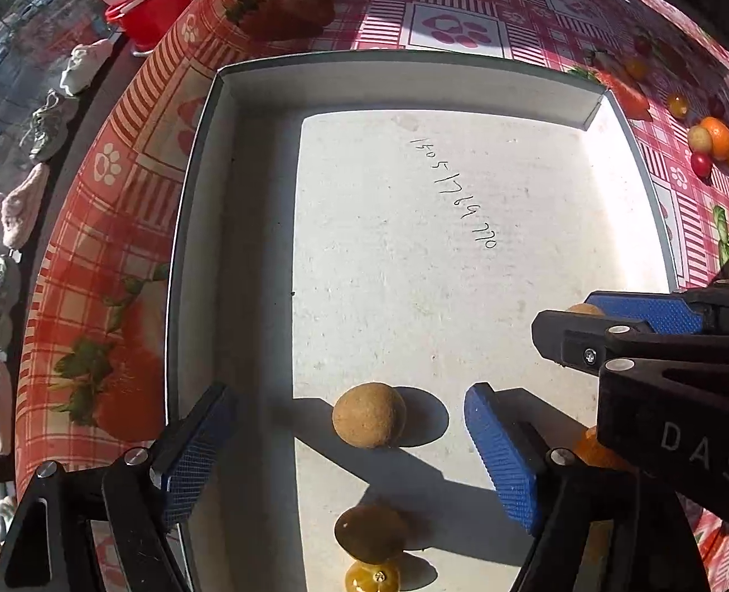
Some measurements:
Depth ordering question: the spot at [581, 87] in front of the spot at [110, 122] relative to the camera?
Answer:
no
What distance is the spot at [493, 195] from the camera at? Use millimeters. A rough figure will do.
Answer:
150 mm or so.
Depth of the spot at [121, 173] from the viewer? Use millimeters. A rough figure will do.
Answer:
About 122 mm.
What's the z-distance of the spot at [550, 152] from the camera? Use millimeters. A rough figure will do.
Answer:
Maybe 155 mm.
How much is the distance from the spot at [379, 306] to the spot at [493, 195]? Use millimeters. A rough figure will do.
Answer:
Best guess: 76 mm.
